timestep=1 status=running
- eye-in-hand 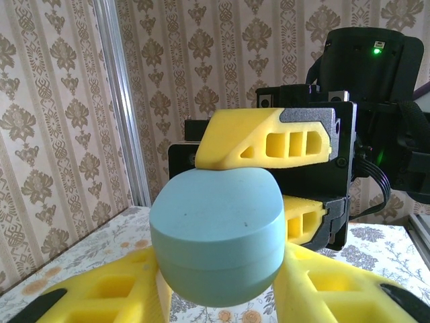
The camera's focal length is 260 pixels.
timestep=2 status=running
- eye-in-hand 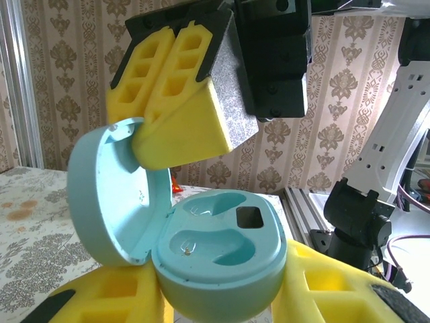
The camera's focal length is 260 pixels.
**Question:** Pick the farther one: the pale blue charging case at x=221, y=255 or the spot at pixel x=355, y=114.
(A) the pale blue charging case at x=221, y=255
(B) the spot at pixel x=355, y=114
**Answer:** (B) the spot at pixel x=355, y=114

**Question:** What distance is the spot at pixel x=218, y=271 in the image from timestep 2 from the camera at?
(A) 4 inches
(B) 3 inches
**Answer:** (B) 3 inches

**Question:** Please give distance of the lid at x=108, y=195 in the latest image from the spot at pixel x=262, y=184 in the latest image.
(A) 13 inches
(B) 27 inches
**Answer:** (B) 27 inches

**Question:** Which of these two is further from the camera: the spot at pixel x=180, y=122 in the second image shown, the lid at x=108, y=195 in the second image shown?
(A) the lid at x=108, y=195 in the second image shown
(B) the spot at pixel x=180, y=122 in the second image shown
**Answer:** (B) the spot at pixel x=180, y=122 in the second image shown

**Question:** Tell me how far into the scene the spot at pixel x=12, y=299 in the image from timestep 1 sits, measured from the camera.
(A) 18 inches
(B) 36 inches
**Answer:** (A) 18 inches

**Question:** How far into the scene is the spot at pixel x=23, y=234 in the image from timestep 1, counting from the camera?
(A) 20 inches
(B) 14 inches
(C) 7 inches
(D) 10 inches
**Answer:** (A) 20 inches

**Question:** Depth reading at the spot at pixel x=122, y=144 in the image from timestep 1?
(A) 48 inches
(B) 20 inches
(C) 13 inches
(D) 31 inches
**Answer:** (D) 31 inches

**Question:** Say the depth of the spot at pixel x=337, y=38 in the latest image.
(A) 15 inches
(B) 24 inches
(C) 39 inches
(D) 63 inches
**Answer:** (B) 24 inches

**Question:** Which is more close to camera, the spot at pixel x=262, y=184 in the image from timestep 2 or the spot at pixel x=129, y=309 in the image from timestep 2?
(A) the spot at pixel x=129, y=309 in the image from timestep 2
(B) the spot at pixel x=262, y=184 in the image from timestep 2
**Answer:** (A) the spot at pixel x=129, y=309 in the image from timestep 2

